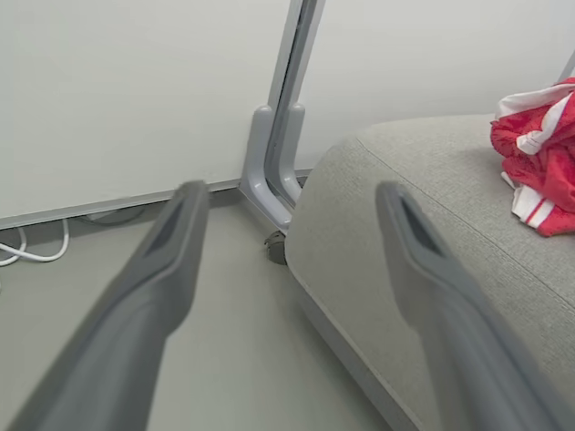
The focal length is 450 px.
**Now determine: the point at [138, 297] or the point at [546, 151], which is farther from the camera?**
The point at [546, 151] is further.

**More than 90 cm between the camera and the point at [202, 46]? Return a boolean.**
false

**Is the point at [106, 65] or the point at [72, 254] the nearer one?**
That's the point at [106, 65].

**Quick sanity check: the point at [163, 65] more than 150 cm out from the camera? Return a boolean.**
false

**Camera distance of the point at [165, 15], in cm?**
The camera is 62.2 cm from the point at [165, 15].

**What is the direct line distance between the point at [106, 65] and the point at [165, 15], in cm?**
Best guess: 11.1 cm.

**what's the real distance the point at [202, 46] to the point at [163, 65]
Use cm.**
My estimate is 6.9 cm.

